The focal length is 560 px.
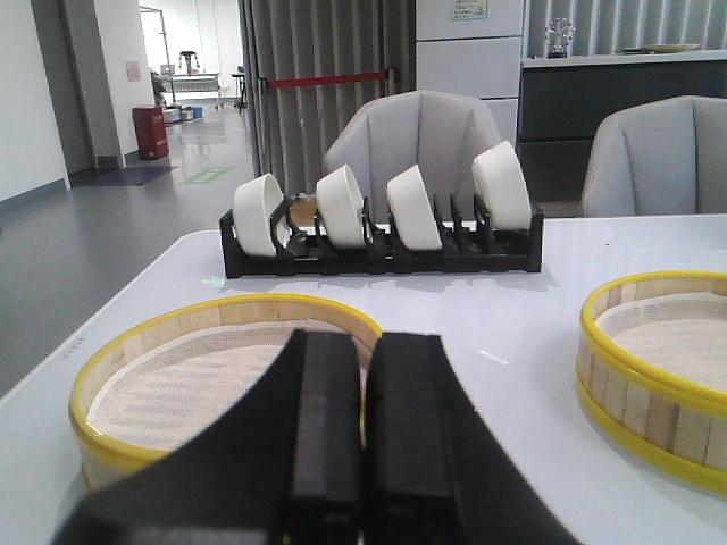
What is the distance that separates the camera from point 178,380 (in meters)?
0.449

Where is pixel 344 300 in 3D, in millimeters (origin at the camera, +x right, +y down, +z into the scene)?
(-23, 61, 644)

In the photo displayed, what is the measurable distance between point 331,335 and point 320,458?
3.6cm

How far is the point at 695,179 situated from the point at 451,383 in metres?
1.134

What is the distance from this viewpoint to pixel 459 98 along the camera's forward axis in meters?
1.507

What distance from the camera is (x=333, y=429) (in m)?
0.084

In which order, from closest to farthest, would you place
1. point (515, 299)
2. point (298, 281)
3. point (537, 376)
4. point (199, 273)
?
point (537, 376), point (515, 299), point (298, 281), point (199, 273)

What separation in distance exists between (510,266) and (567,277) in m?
0.068

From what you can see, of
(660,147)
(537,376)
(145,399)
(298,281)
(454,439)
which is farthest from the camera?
(660,147)

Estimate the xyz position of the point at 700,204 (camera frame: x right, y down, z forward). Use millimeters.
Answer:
(618, -78, 1034)

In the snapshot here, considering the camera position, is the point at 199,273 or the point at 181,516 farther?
the point at 199,273

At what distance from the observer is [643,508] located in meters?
0.338

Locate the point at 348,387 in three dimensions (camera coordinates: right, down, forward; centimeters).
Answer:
(-0.3, 2.4, 9.5)

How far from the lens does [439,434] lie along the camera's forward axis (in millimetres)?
83

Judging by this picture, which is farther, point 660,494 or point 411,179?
point 411,179

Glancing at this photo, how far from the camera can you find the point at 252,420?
8.3 cm

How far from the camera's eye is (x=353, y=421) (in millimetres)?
86

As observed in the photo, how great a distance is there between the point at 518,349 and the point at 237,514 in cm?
49.1

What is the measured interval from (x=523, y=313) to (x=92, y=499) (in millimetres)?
566

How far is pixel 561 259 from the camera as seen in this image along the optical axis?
738mm

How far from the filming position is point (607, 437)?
1.310ft

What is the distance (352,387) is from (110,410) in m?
0.375

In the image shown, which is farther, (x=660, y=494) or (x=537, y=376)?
(x=537, y=376)
